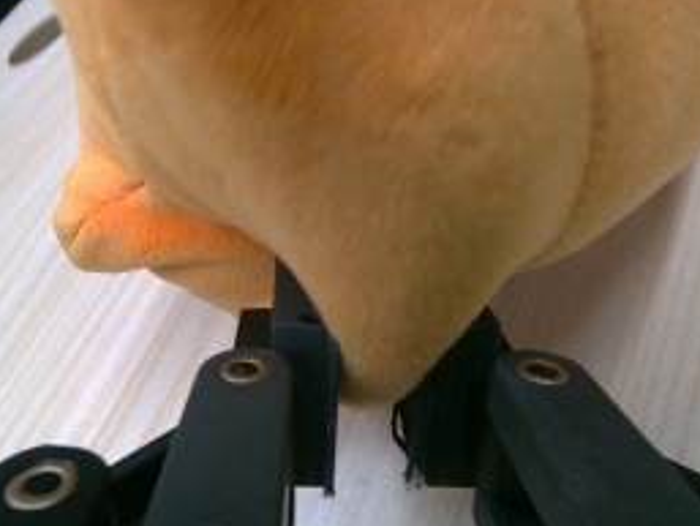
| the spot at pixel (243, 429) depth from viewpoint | 61mm. |
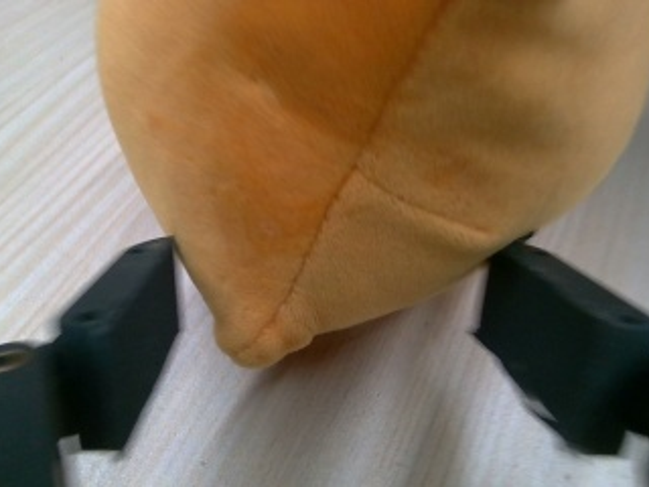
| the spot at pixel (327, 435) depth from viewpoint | 115mm. |
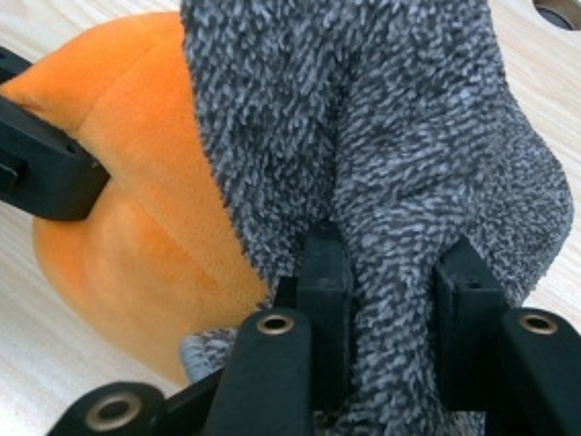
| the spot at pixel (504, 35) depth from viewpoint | 312mm. |
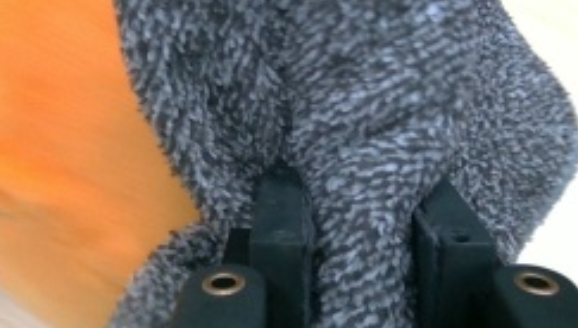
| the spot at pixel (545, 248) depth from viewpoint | 213mm. |
